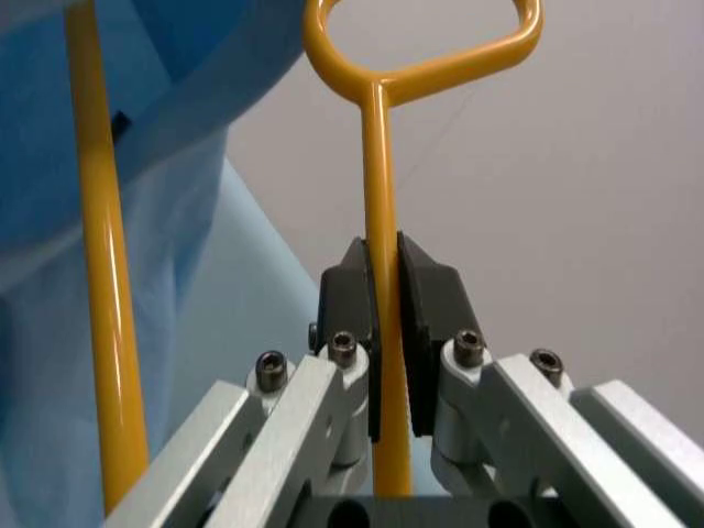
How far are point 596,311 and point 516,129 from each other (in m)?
0.289

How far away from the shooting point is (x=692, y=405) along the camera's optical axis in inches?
21.80

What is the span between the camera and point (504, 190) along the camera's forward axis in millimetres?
667

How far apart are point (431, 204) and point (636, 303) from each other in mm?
364

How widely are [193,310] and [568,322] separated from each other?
63.1cm

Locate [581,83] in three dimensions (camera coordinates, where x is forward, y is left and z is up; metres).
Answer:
(0.689, -0.455, 0.267)

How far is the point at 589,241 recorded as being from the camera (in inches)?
24.61

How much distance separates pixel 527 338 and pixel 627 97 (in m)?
0.405

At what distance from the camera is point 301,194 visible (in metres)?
0.733

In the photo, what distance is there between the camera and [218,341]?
22.67 inches

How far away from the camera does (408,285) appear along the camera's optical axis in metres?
0.108

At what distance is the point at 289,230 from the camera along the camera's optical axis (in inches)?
28.55

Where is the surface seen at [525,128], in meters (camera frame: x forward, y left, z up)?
(0.687, -0.343, 0.200)

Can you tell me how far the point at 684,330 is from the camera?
1.894ft

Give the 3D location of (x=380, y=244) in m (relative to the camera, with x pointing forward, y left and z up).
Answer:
(0.123, -0.011, 0.005)

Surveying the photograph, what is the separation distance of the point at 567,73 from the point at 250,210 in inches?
25.39

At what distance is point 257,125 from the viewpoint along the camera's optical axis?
2.532 ft

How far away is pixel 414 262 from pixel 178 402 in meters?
0.552
